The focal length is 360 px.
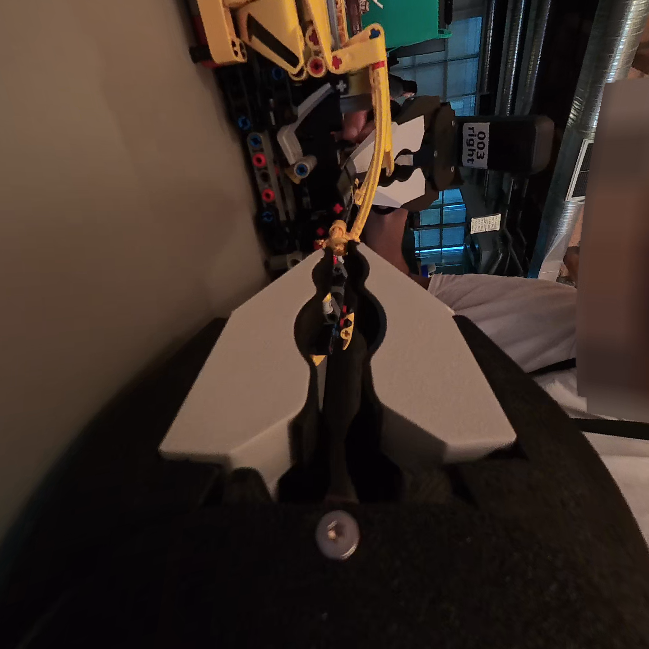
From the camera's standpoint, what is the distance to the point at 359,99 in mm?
161

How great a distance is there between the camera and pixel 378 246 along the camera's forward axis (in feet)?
1.542

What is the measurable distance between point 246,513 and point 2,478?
0.136ft

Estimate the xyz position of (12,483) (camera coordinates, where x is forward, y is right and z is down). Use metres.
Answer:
(0.067, -0.051, 0.025)

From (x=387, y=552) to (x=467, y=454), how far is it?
23 mm

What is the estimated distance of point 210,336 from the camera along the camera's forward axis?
0.301 feet

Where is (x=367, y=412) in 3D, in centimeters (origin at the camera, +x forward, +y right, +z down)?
(29.8, 3.5, 6.7)

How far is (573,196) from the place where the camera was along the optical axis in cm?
358.4

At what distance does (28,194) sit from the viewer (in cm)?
6.8

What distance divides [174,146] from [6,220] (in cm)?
6.0

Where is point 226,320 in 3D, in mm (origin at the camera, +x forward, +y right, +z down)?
(97, -25, -2)

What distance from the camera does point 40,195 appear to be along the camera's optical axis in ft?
0.229

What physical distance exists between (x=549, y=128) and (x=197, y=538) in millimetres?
329

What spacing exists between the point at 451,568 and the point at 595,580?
18 millimetres

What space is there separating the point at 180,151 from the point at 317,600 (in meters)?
0.118

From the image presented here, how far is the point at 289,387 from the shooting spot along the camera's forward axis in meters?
0.078

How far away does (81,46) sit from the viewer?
3.05 inches

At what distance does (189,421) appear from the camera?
7.3 cm
